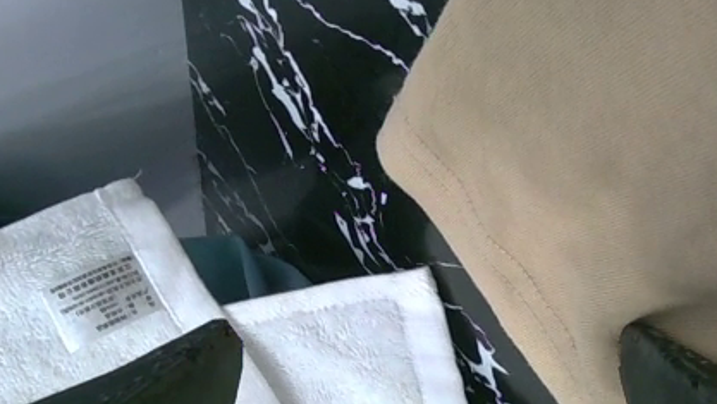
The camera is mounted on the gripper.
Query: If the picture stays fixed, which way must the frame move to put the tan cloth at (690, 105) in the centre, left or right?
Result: Right.
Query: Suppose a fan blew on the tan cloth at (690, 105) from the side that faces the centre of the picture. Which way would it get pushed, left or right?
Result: Right.
